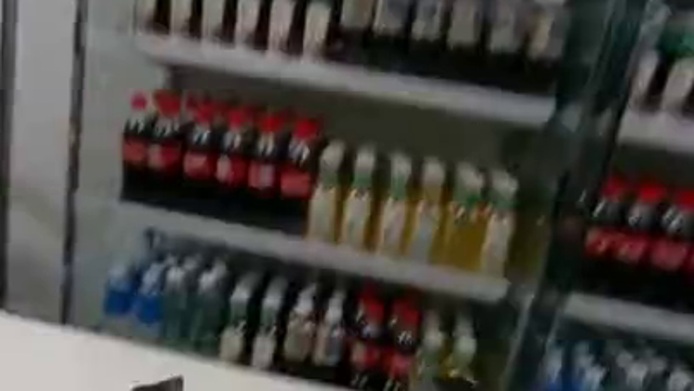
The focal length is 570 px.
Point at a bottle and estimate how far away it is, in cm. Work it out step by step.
Pixel: (324, 211)
Opposite edges: (322, 239), (332, 142)
Apparent size = sqrt((332 - 322)^2 + (239 - 142)^2) = 98 px
Real size: about 20.8 cm
Depth = focal length * real size / apparent size = 570 * 20.8 / 98 = 121.0 cm
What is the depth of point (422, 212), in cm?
117.2
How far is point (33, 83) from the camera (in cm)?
185.6
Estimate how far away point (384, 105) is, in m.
1.460
